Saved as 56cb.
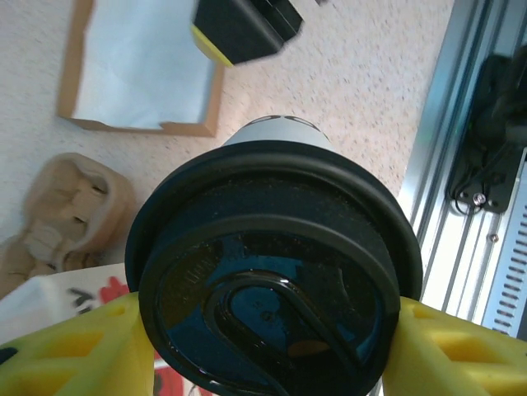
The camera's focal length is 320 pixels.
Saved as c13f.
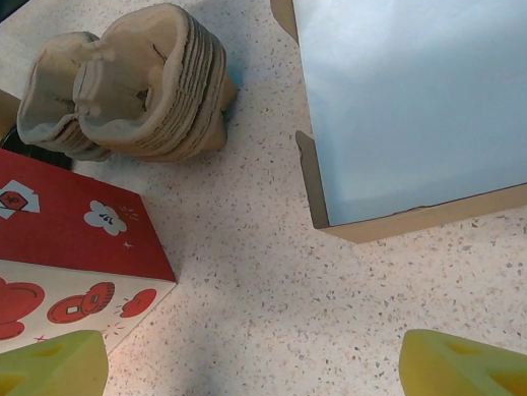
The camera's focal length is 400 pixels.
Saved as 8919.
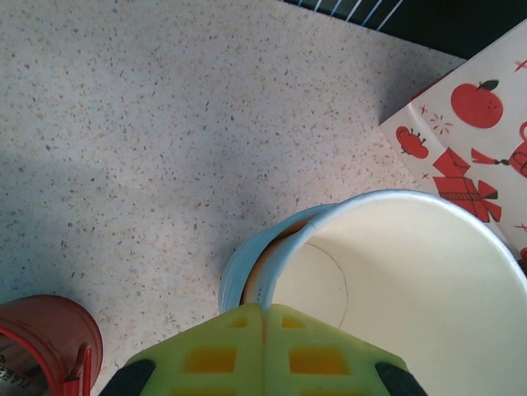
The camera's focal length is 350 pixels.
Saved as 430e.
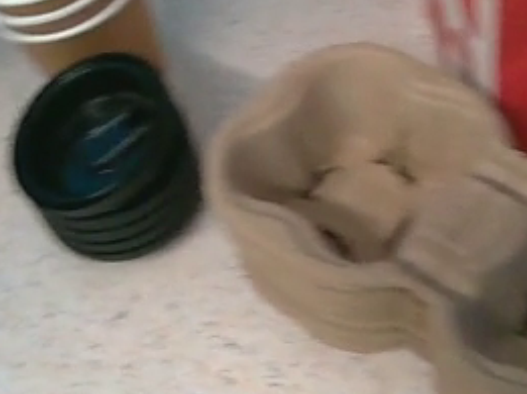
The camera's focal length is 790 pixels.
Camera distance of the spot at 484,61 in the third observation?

23.2 centimeters

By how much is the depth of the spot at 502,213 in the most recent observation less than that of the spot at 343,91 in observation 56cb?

15.5 centimeters

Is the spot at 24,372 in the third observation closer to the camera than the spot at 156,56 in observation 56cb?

yes

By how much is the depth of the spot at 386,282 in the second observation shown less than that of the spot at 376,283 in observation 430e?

3.9 centimeters

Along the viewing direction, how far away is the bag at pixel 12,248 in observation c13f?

23.5 centimeters

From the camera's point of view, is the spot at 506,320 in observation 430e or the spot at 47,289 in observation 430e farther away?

the spot at 47,289 in observation 430e

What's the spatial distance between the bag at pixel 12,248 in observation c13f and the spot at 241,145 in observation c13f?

17.9 centimeters

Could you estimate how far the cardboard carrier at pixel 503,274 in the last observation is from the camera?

27.8 centimeters

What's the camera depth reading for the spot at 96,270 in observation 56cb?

22.1 centimeters

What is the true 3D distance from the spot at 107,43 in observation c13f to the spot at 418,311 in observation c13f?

29.5 centimeters

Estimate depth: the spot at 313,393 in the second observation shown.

24.6 centimeters

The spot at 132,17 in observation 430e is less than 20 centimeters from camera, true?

no

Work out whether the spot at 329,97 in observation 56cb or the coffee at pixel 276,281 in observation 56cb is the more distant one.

the spot at 329,97 in observation 56cb

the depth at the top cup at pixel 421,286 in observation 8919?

13.8 centimeters

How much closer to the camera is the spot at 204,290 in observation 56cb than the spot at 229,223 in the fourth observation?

21.8 centimeters

